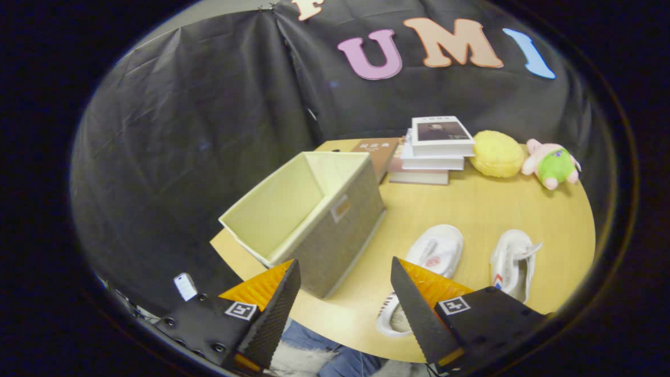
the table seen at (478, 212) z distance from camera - 30.9 cm.
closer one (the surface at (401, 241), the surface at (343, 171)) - The surface at (401, 241).
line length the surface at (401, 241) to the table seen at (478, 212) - 18.9 cm.
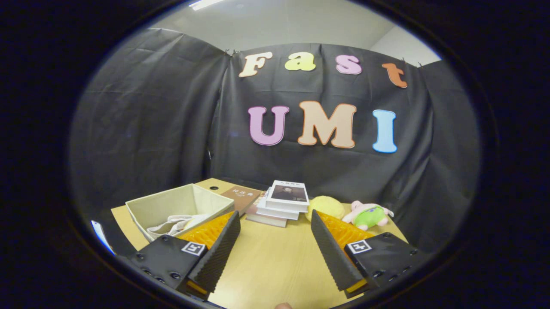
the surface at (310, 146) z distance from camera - 88.8 cm.
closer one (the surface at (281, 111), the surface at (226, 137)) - The surface at (281, 111).
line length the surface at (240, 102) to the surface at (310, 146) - 68.9 cm.
